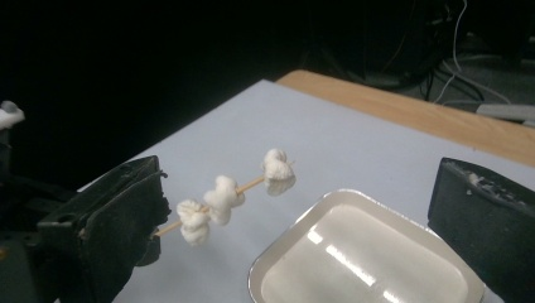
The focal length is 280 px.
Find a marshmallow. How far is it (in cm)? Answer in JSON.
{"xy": [279, 176], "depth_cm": 13.5}
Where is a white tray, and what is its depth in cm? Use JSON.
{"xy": [353, 255], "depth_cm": 25.8}
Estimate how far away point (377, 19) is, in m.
1.323
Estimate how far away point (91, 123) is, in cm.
68.1
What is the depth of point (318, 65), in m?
1.513
